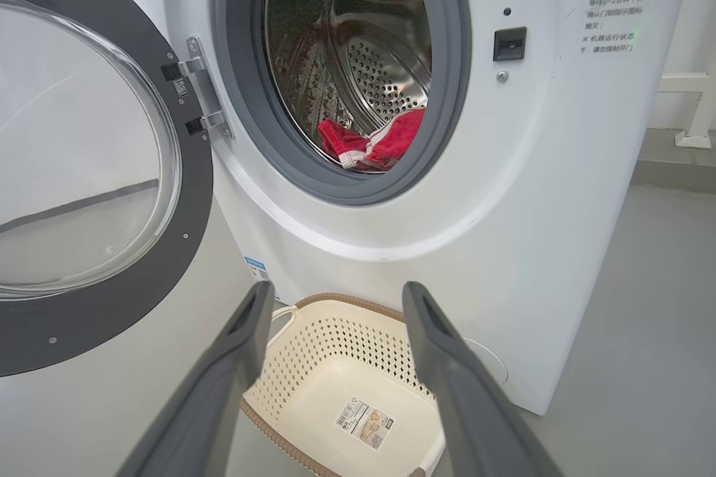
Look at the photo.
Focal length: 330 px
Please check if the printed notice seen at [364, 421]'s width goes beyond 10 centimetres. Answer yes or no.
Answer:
No.
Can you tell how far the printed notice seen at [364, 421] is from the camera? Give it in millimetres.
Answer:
514 millimetres.
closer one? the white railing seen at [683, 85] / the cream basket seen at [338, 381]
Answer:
The cream basket.
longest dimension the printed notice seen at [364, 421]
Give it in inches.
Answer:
3.1 inches.
